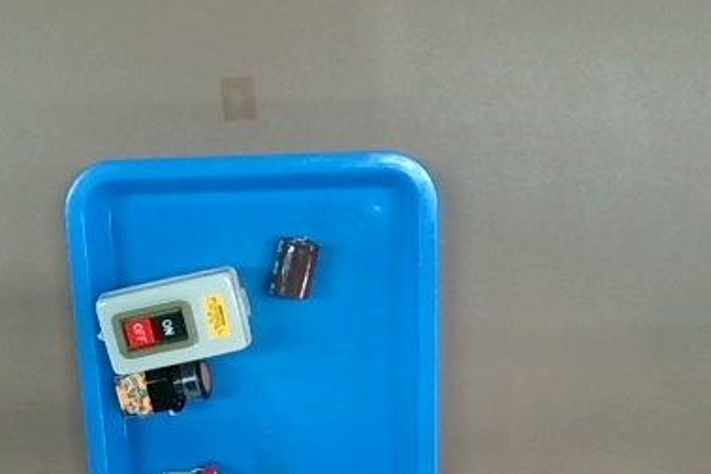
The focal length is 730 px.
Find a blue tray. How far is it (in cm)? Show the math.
Position in the image: (318, 420)
Edges: (81, 378), (436, 366)
Size in pixels = sqrt((436 - 81)^2 + (378 - 366)^2) = 355 px
Physical size ≈ 26.2 cm
Distance = focal length * physical size / size in pixels = 730 * 26.2 / 355 = 53.9 cm
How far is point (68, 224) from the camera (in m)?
0.514
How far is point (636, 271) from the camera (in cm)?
55.7
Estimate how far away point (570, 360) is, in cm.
57.1
